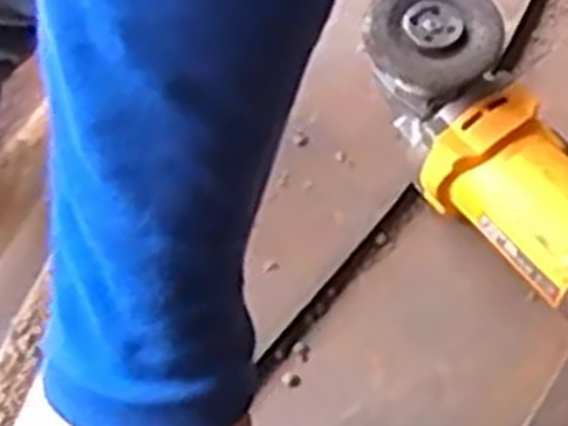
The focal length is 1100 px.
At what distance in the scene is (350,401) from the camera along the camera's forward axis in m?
0.564

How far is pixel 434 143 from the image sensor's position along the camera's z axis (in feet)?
1.854

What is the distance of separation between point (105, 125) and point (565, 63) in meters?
0.401

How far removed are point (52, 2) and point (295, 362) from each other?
0.923ft

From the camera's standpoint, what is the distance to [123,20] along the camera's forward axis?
0.331 meters

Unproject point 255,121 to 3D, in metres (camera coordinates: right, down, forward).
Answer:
(-0.009, -0.030, 0.368)

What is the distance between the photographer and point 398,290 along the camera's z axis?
1.952 feet

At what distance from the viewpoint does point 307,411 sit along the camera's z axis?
56.1 centimetres

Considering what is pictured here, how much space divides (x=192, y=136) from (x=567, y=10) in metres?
0.415

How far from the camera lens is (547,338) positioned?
0.578 m

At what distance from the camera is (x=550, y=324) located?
58.3 centimetres

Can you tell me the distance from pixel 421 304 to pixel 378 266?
3.2 cm

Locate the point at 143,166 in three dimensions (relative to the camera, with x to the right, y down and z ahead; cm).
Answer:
(-4.3, -1.4, 35.1)

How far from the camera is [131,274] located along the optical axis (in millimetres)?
369

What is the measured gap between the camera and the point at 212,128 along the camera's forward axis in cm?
35.3

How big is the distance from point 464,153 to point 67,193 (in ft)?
0.820

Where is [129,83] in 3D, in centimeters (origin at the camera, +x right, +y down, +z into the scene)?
(-4.6, -3.9, 34.1)

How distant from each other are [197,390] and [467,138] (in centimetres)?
23.2
